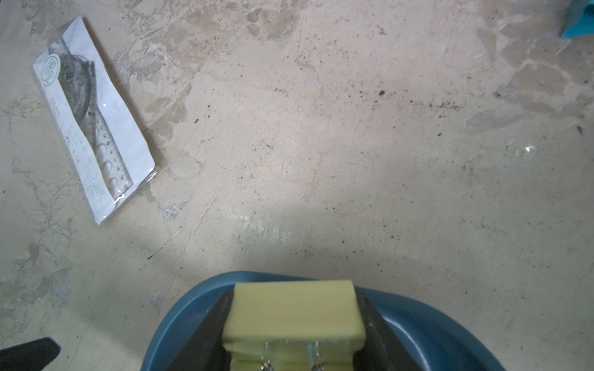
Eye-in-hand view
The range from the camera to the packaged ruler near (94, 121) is 8.5 inches.
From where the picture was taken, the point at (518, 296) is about 5.4 inches away.
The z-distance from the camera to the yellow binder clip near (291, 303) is 3.3 inches.
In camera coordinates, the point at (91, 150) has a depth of 8.4 inches.
